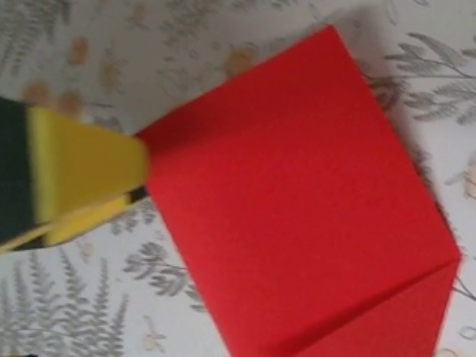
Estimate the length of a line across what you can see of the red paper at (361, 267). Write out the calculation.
Physical span: about 9.5 cm
Opposite edges: (226, 342), (444, 223)
Span in pixels = sqrt((444 - 226)^2 + (342 - 223)^2) = 248 px
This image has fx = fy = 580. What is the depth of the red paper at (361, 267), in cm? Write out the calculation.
Distance = focal length * physical span / span in pixels = 580 * 9.5 / 248 = 22.2 cm
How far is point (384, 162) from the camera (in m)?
0.224
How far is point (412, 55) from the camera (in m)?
0.237
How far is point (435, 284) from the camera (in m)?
0.213
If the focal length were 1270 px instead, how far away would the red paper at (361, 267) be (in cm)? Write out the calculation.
Distance = focal length * physical span / span in pixels = 1270 * 9.5 / 248 = 48.6 cm
